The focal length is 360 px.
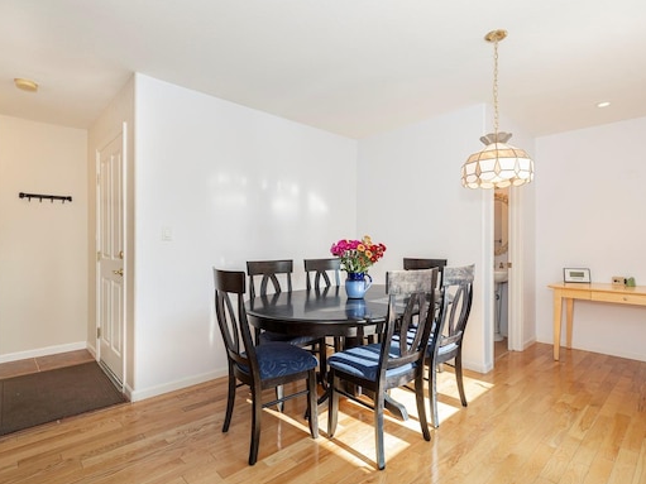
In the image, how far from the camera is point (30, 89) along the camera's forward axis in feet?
9.77

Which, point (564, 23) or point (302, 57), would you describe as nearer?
point (564, 23)

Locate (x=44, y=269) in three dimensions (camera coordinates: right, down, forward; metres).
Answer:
(-2.88, 0.29, 3.87)

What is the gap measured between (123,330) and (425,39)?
3002 millimetres

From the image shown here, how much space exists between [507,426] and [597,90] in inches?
105

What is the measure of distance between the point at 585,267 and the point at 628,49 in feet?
7.62

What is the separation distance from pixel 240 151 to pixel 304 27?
143 cm

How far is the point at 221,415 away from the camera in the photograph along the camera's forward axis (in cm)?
244

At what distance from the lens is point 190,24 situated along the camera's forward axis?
2.10m

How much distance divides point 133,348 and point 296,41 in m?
2.41

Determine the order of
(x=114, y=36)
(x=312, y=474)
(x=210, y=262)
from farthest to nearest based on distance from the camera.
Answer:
(x=210, y=262) > (x=114, y=36) > (x=312, y=474)

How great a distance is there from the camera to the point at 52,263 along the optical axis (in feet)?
12.8

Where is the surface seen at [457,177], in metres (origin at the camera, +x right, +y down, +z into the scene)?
(1.25, -0.60, 3.33)

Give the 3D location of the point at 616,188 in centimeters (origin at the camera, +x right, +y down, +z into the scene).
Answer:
(300, -54, 358)

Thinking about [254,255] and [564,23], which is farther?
[254,255]

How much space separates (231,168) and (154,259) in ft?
3.34

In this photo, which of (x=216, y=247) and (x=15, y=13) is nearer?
(x=15, y=13)

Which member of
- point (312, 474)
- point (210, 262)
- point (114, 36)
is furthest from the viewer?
point (210, 262)

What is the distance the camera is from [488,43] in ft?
7.20

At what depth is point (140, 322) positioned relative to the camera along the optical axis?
8.94 ft

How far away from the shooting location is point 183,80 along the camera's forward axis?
2.81 meters

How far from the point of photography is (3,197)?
12.0ft

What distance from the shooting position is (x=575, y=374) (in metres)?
3.07
